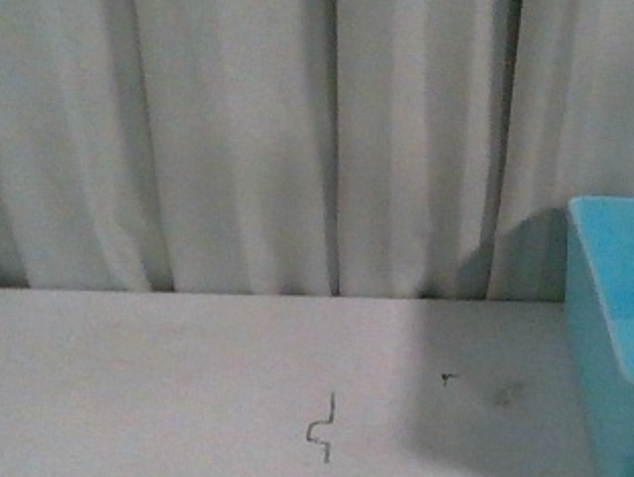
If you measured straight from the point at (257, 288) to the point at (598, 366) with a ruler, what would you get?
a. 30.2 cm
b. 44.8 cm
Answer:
a
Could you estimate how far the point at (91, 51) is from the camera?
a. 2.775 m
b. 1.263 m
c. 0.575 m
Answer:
c
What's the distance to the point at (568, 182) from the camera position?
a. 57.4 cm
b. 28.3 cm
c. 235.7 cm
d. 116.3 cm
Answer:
a
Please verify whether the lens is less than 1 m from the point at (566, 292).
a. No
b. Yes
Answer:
b
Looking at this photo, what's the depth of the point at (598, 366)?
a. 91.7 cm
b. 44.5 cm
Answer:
b
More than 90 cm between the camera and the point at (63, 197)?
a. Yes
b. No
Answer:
b
